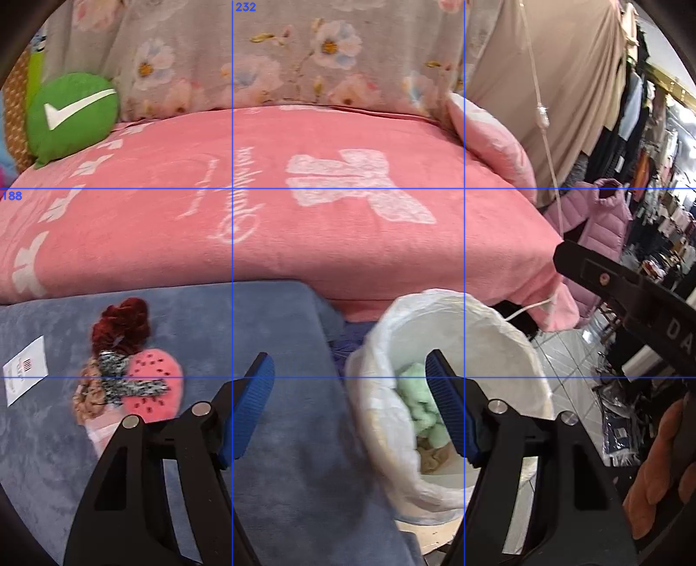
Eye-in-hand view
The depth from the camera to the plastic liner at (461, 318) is 33.6 cm.
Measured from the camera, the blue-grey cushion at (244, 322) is 27.6 cm away.
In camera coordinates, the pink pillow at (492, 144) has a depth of 61.6 cm.
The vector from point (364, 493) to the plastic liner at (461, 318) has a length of 24.8 cm.
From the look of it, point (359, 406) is 21.9 cm from the camera.
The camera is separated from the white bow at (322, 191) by 38.3 cm.
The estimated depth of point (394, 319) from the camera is 27.6 cm.
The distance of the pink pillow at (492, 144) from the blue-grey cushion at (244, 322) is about 76.8 cm.
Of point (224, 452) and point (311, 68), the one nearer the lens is point (224, 452).
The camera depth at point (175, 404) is 18.2 cm.
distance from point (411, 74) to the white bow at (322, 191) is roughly 71.5 cm
